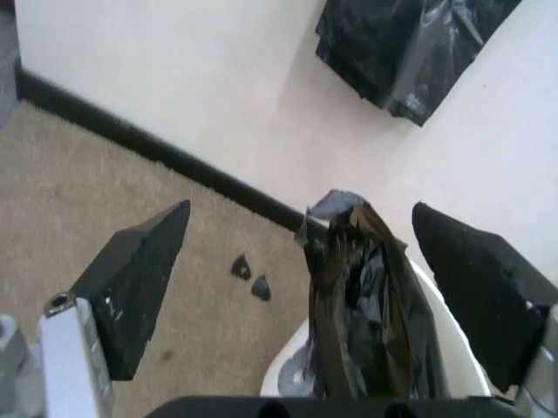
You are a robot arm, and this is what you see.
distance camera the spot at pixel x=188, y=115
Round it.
58 cm.

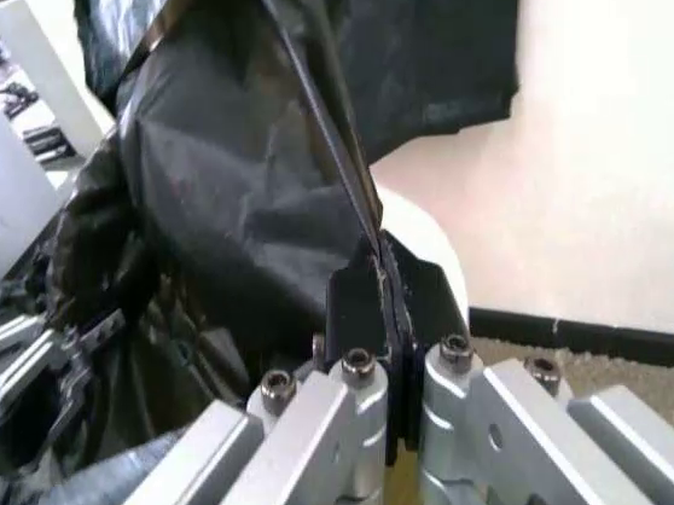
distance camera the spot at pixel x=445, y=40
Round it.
39 cm.

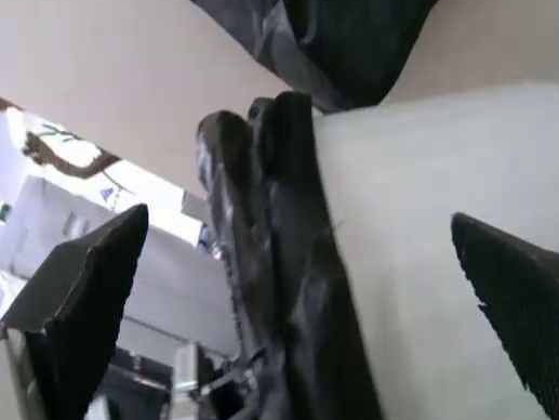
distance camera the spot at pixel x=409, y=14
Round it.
38 cm.

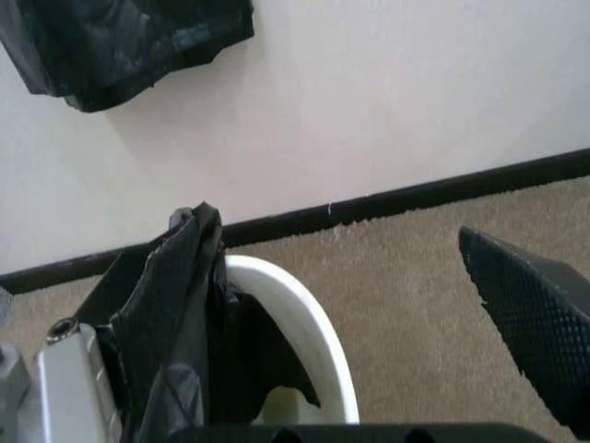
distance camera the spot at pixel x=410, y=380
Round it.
49 cm.

